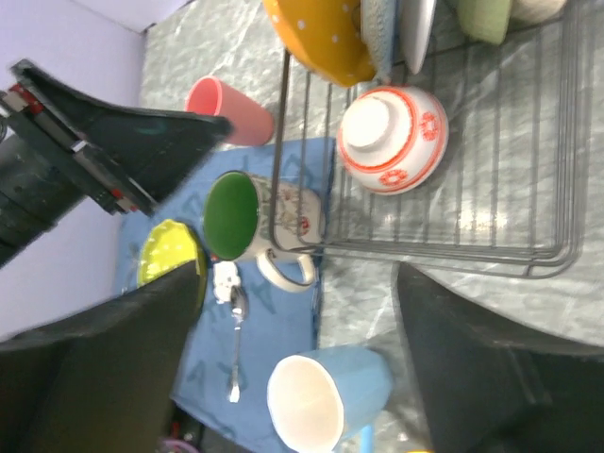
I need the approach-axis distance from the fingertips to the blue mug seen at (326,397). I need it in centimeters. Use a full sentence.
In the gripper's forward direction, the gap from the tips to the blue mug seen at (326,397) measures 2.0 cm.

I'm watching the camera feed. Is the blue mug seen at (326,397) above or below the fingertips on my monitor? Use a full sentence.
The blue mug seen at (326,397) appears below the fingertips in the photo.

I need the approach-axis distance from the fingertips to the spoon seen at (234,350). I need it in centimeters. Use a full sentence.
In the gripper's forward direction, the gap from the tips to the spoon seen at (234,350) measures 12.3 cm.

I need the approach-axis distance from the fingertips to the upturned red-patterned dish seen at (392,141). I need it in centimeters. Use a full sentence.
In the gripper's forward direction, the gap from the tips to the upturned red-patterned dish seen at (392,141) measures 18.8 cm.

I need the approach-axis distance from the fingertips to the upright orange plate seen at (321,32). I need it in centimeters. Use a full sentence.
In the gripper's forward direction, the gap from the tips to the upright orange plate seen at (321,32) measures 26.5 cm.

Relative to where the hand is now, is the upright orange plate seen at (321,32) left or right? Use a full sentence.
The upright orange plate seen at (321,32) lies to the gripper's right.

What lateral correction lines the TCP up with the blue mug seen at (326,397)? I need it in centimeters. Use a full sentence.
The left/right gap between the gripper fingers and the blue mug seen at (326,397) measures 2.2 cm right.

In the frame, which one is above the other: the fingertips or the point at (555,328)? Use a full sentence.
The fingertips appear above the point at (555,328) in the frame.

